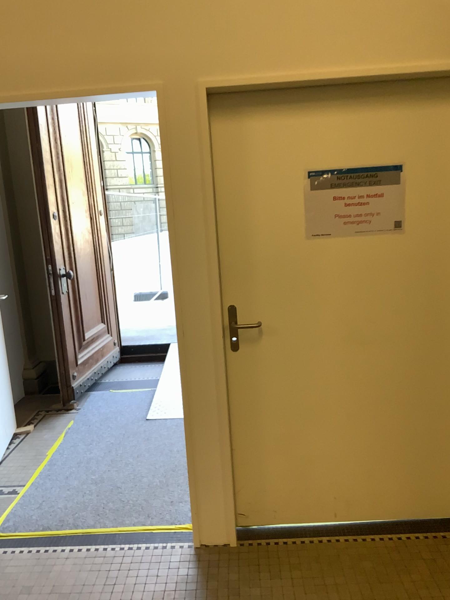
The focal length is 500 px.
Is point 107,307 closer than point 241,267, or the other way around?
point 241,267

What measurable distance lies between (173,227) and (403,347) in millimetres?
1149

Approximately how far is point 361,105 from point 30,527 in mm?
2508

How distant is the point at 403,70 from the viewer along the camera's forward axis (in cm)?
196

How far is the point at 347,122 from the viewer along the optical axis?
209 centimetres

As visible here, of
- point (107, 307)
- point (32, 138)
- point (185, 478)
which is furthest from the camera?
point (107, 307)

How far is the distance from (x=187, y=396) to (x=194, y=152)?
1.03m

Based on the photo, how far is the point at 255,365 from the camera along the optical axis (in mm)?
2277

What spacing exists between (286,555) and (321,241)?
1394mm

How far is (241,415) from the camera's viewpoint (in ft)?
7.61

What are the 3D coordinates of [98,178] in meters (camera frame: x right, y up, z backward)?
(-1.14, 1.04, -4.54)

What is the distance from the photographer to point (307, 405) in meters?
2.31

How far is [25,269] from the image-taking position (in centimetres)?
434

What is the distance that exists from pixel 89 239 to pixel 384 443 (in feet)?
10.3

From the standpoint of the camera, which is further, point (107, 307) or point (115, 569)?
point (107, 307)

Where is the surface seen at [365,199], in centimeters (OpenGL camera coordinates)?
(60, 40, -214)

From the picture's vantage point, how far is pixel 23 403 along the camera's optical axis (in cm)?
403

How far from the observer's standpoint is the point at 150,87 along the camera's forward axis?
199 cm

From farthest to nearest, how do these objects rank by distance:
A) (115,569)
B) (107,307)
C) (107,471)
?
(107,307) → (107,471) → (115,569)

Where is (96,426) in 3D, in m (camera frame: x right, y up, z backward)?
(-0.92, -0.96, -3.62)

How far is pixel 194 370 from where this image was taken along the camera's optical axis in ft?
7.11

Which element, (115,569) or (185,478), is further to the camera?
(185,478)

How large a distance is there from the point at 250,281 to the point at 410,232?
72 centimetres
